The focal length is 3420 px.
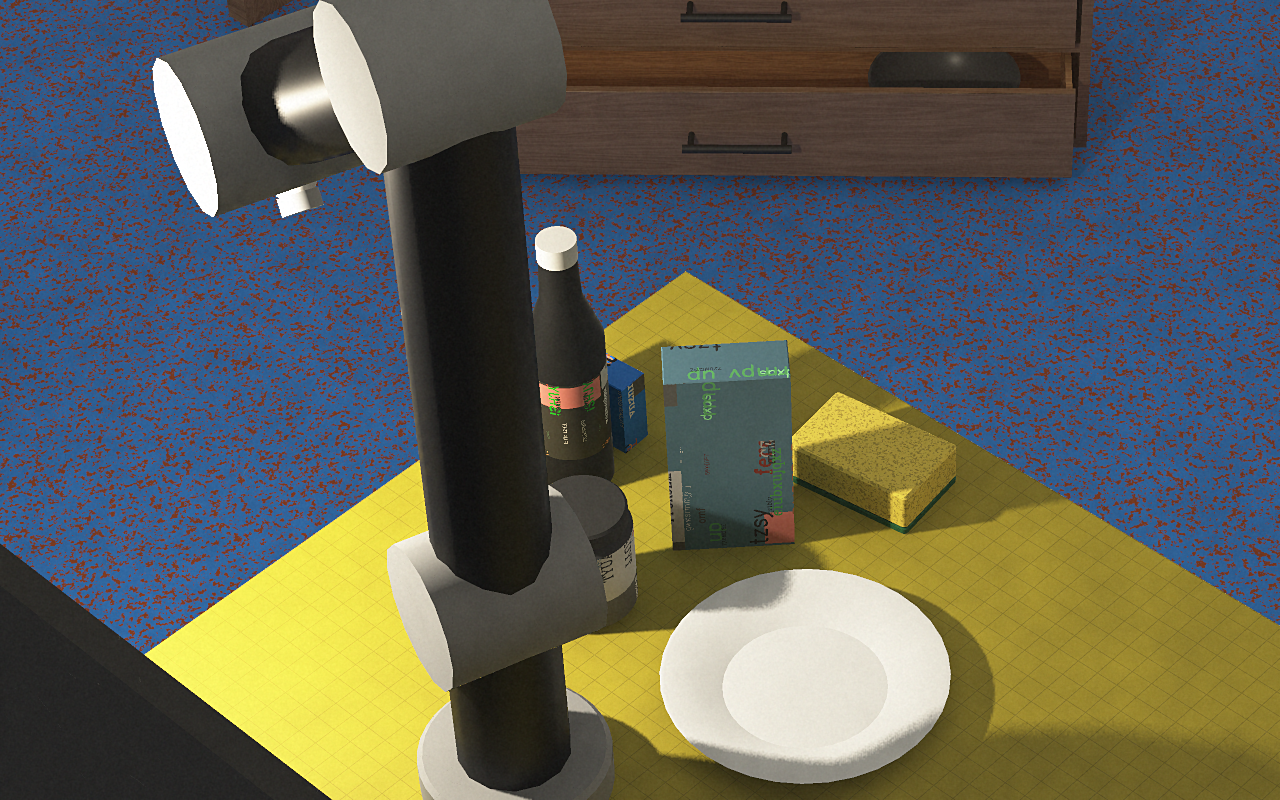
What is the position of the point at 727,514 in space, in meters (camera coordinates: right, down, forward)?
(0.064, 0.084, 2.518)

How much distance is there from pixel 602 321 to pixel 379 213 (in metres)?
0.361

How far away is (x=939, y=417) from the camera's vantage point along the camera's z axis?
13.133 ft

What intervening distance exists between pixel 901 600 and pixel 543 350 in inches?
12.50

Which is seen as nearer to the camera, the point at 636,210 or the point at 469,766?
the point at 469,766

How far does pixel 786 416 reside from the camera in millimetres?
2453

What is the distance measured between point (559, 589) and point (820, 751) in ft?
0.899

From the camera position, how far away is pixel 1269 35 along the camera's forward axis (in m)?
4.512

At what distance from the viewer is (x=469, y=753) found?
232.3 cm

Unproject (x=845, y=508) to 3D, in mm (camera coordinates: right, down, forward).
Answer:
(154, 82, 2567)

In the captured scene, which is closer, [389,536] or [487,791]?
[487,791]

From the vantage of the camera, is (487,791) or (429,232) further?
(487,791)

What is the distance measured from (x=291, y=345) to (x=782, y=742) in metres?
1.860

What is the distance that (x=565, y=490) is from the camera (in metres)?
2.458

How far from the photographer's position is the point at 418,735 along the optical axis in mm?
2420

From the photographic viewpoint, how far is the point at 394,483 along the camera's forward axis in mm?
2611

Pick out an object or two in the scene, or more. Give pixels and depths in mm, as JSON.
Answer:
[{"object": "plate", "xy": [805, 676], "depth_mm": 2438}, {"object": "box", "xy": [729, 444], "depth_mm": 2470}]

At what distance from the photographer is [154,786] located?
72.66 inches
